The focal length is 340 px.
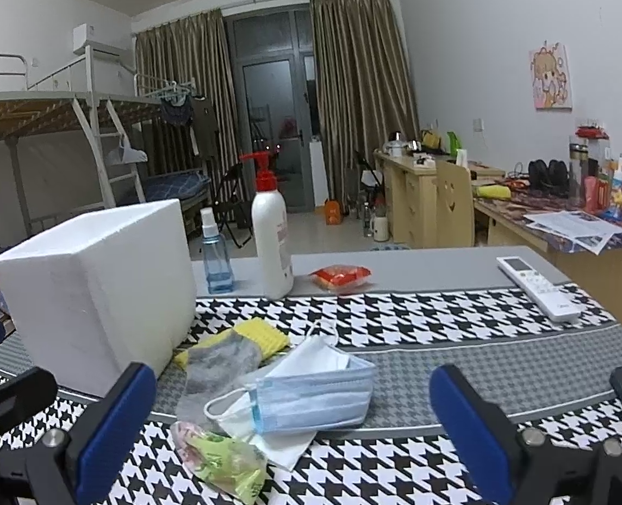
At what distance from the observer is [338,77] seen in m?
3.442

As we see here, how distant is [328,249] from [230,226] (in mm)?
1353

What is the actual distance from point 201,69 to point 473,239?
373.5 centimetres

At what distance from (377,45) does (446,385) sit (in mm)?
4089

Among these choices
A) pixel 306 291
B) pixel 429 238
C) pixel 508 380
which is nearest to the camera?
pixel 508 380

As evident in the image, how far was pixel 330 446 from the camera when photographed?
0.221 metres

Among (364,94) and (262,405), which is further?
(364,94)

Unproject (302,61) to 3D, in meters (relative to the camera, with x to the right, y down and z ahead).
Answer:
(-0.073, -2.316, 3.560)

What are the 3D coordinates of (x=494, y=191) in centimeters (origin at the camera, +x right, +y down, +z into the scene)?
(60.8, -20.9, 97.4)

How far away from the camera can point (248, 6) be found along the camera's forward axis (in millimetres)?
3235

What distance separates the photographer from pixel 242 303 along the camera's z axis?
1.490 ft

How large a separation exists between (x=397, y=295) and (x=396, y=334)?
9.4cm

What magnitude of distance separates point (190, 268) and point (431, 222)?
1.652 m

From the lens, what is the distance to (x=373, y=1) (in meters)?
3.082

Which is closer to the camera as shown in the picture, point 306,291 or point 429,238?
point 306,291

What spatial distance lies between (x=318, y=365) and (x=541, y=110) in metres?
1.646

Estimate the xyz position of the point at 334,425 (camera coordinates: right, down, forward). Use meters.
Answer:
(0.019, 0.129, 0.225)

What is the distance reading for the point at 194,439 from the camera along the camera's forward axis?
0.612 feet

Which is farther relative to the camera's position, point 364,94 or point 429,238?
point 364,94

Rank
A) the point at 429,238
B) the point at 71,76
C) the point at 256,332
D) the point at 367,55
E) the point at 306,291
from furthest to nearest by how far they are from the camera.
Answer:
1. the point at 367,55
2. the point at 71,76
3. the point at 429,238
4. the point at 306,291
5. the point at 256,332

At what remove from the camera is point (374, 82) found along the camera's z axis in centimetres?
343.2

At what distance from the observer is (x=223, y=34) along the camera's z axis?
3317mm

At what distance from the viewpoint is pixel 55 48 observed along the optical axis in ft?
6.710
